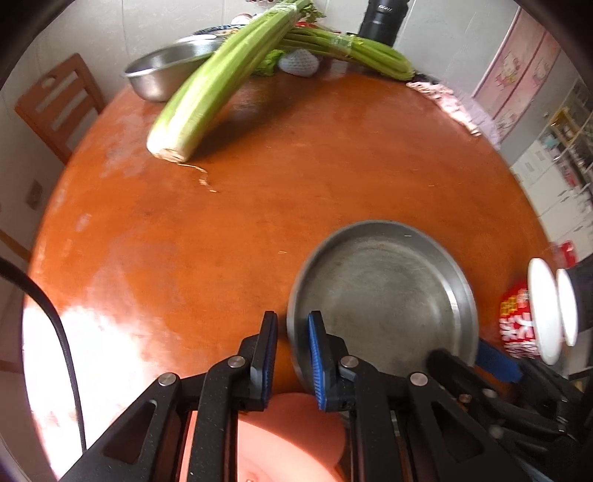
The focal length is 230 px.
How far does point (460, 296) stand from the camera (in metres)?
0.134

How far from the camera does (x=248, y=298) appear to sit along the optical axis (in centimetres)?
13.6

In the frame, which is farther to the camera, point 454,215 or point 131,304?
point 454,215

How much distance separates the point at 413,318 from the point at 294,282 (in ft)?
0.282

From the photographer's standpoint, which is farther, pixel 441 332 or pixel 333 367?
pixel 441 332

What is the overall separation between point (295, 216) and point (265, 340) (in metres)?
0.098

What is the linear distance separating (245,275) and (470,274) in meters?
0.201

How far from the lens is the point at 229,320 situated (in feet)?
0.422

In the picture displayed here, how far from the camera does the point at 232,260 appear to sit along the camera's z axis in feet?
0.473

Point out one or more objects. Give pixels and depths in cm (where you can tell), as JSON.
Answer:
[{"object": "round wooden tabletop", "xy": [297, 178], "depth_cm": 18.1}, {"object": "wooden chair", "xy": [59, 103]}]

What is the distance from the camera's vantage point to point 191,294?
5.17 inches

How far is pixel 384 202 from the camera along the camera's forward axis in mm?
184

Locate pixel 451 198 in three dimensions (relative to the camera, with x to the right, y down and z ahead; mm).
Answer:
(180, -70, 209)

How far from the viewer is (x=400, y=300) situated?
0.470 ft

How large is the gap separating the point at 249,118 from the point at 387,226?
18.5cm

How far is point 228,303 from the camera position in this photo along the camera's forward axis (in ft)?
0.435

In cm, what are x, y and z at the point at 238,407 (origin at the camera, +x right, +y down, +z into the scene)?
(-1.9, 5.0, 6.4)

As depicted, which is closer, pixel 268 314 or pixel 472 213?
pixel 268 314
